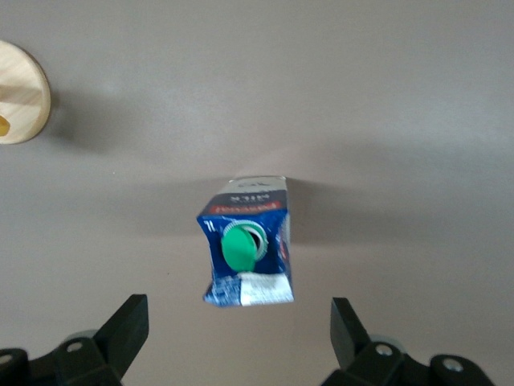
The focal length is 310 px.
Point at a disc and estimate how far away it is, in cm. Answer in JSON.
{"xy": [20, 104], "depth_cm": 38.8}
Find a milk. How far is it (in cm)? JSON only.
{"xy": [246, 251], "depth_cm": 22.0}
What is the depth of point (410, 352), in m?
0.454
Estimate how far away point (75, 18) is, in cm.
38.5
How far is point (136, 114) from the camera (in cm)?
40.4
